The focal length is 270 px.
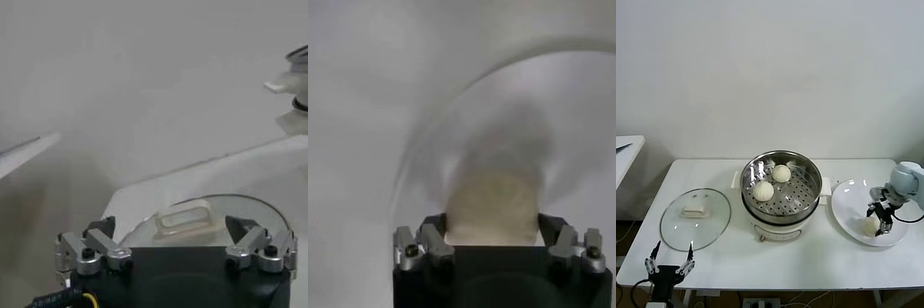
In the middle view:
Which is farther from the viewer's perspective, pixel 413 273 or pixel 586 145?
pixel 586 145

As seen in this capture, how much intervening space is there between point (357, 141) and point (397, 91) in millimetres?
58

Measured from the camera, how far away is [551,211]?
242mm

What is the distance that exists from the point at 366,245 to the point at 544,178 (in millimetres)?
174

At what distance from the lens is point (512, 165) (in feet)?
0.80

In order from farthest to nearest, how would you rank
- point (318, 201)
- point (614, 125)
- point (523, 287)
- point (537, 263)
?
point (318, 201) > point (614, 125) > point (537, 263) > point (523, 287)

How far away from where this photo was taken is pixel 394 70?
0.25m

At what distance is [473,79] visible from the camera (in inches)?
9.79

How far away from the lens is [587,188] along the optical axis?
9.43 inches

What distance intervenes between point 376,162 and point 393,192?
31mm

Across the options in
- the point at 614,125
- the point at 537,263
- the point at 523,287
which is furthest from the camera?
the point at 614,125

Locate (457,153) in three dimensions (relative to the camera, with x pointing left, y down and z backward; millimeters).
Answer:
(4, 0, -239)

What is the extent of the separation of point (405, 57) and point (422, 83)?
29 millimetres

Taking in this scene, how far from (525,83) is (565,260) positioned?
0.15m

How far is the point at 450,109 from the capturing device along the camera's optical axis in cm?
23.0

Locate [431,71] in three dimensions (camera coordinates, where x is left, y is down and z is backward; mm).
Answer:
(27, -75, -251)

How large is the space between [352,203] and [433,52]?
0.16m

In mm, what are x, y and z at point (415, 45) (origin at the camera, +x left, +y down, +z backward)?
(42, -98, -252)

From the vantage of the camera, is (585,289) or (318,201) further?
(318,201)

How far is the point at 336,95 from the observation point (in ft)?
0.84

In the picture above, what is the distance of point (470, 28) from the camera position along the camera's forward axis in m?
0.25

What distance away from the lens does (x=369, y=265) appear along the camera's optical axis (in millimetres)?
256

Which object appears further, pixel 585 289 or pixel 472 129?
pixel 472 129
